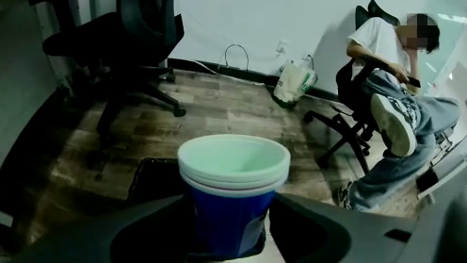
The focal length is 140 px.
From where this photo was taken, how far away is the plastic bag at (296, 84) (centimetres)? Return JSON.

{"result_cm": 93.9}

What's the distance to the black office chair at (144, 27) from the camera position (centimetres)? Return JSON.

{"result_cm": 35.0}

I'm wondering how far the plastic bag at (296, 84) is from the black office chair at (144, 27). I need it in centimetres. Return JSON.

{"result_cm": 93.5}

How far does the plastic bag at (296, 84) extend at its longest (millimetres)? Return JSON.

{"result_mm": 338}

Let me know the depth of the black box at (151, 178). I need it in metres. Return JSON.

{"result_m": 0.272}

